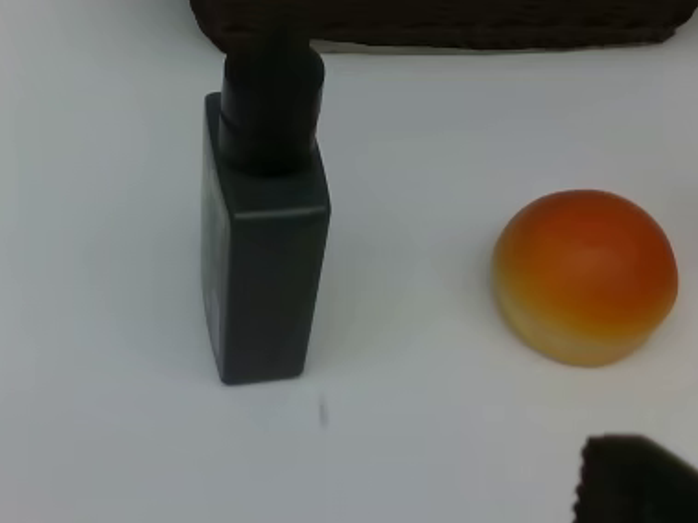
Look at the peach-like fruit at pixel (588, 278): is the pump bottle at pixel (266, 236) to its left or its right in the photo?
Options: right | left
left
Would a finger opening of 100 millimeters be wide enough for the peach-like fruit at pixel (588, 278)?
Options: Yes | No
Yes
